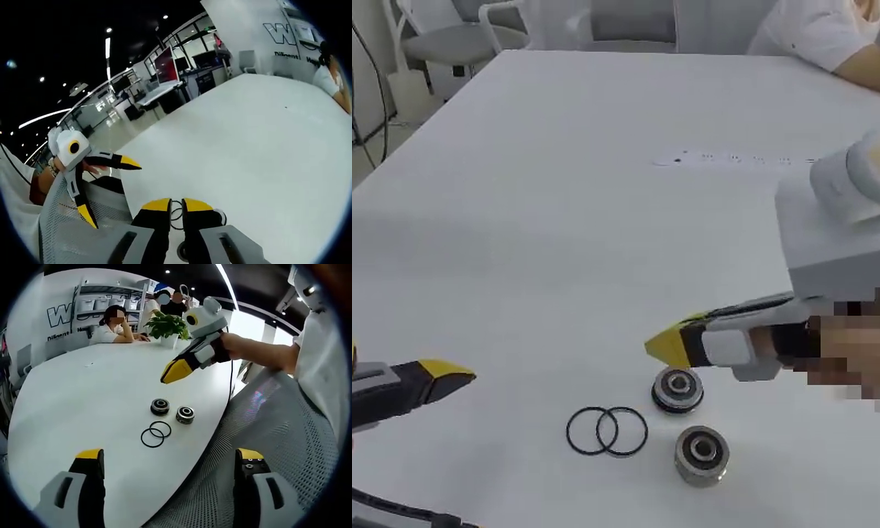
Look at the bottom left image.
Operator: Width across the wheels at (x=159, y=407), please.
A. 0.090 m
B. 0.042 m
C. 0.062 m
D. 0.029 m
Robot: B. 0.042 m
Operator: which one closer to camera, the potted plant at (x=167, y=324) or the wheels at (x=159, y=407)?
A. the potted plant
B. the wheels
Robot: B. the wheels
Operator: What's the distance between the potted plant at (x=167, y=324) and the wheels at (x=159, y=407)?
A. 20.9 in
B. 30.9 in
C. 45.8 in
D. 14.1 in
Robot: B. 30.9 in
